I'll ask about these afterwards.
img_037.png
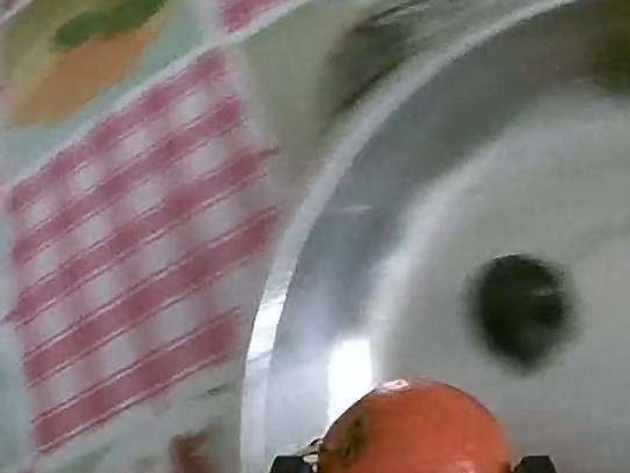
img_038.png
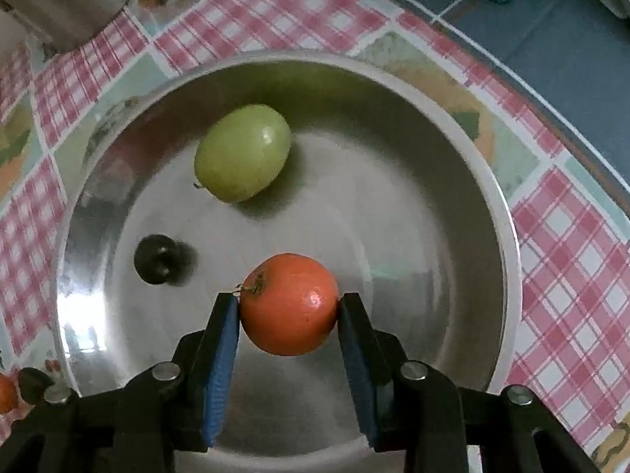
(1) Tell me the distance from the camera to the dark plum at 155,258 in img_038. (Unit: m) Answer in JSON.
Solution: {"answer_m": 0.179}
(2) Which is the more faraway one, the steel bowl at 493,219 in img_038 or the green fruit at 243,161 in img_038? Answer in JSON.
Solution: {"answer": "green fruit"}
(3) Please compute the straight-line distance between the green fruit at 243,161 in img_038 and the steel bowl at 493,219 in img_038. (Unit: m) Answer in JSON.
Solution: {"answer_m": 0.109}
